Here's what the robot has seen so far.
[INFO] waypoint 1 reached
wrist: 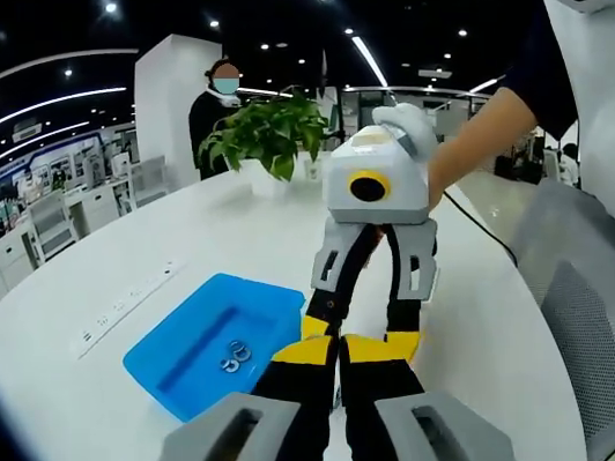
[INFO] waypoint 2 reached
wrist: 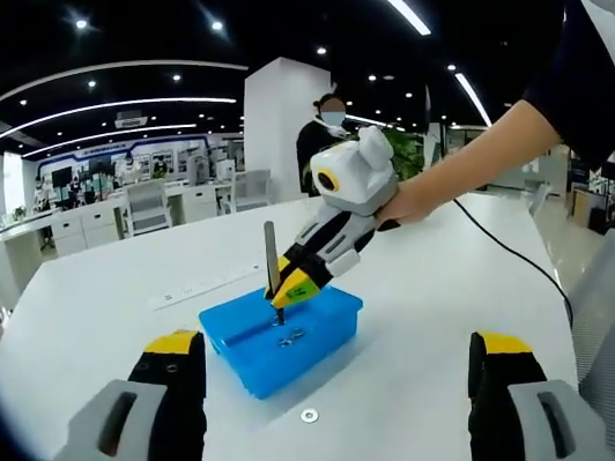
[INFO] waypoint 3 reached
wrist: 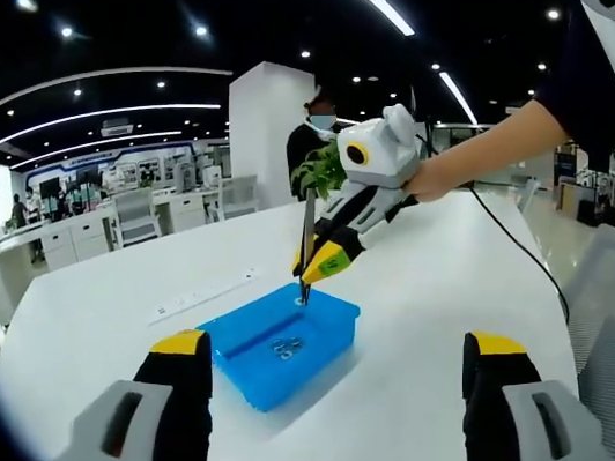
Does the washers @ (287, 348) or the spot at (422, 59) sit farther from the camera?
The spot at (422, 59).
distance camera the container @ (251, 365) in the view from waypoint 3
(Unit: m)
0.25 metres.
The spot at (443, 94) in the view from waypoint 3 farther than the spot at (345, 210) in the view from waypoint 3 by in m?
3.73 metres.
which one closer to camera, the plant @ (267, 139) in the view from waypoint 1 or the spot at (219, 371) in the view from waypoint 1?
The spot at (219, 371) in the view from waypoint 1.
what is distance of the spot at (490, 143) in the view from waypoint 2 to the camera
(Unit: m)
0.20 metres.
